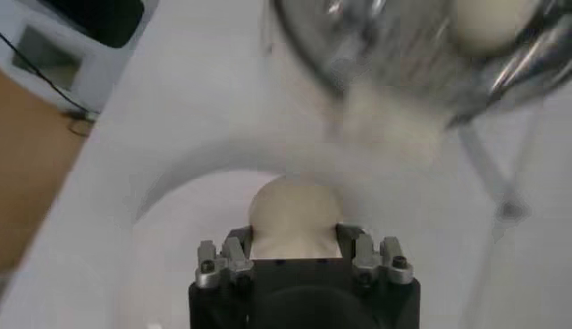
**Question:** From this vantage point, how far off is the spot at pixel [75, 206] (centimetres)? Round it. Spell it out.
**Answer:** thirty-six centimetres

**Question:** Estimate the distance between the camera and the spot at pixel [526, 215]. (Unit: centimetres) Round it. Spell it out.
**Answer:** forty-seven centimetres

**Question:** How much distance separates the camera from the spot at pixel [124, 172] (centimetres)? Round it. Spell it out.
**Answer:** thirty-seven centimetres

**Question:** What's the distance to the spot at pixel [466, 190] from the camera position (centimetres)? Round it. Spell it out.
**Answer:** forty-six centimetres

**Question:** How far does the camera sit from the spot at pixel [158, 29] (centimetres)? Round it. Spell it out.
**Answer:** thirty-nine centimetres

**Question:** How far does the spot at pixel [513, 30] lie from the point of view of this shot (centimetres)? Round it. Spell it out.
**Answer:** twenty-eight centimetres

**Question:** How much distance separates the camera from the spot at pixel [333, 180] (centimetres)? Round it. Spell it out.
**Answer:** forty-two centimetres

